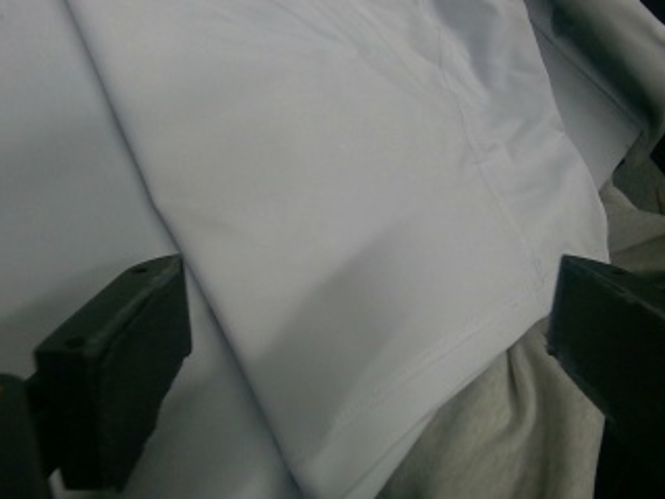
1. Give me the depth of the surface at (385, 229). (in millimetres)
159 mm
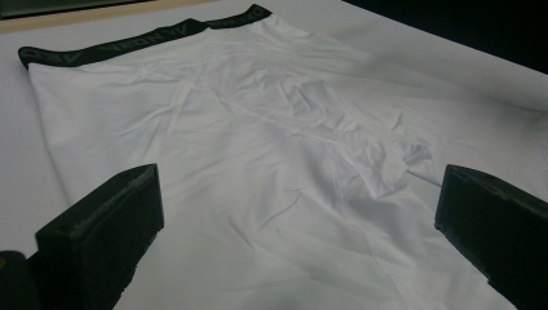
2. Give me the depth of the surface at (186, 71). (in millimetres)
292 mm
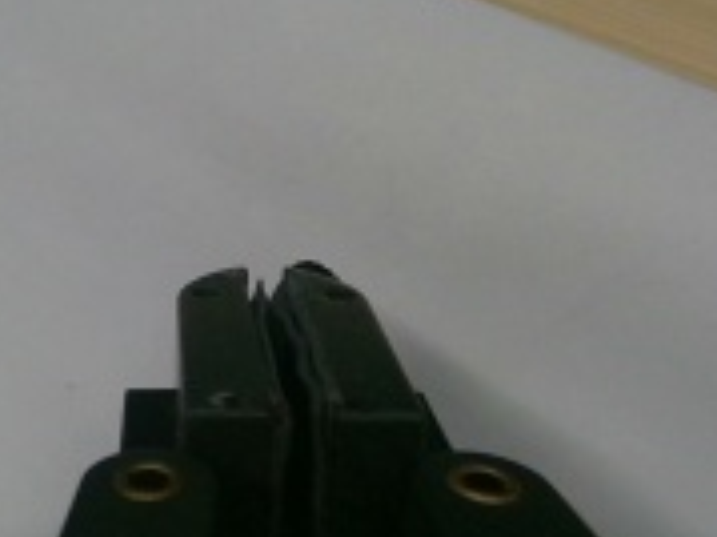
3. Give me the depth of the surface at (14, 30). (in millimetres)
207 mm
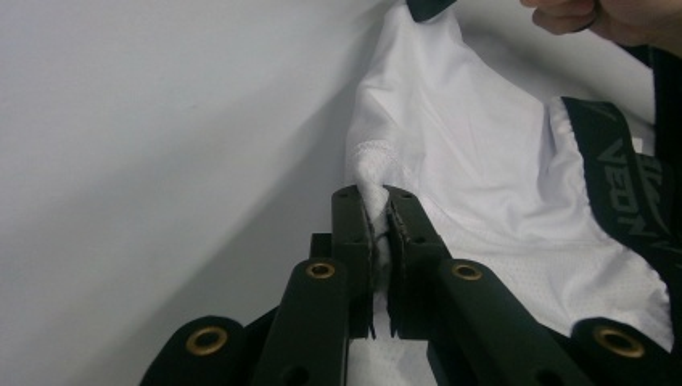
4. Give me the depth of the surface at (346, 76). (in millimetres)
203 mm
